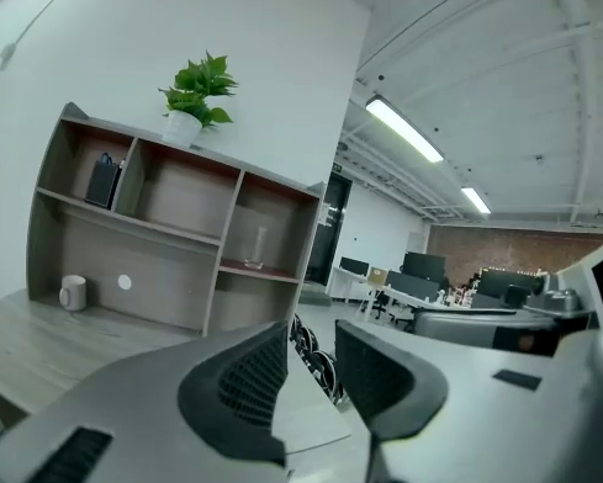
Input: what depth is pixel (x=169, y=263) at
Answer in a sentence.
Output: I'd estimate 53.3 centimetres.
Input: need distance pixel (x=395, y=110) to pixel (x=276, y=245)
Tell me briefly.
Output: Close to 163.0 centimetres.
Input: What's the z-distance of pixel (x=276, y=245) from the camera? Tell me briefly.
Output: About 66.6 centimetres.
Input: What's the camera's distance to pixel (x=395, y=110)? Tell me briefly.
Output: Roughly 131.4 centimetres from the viewpoint.
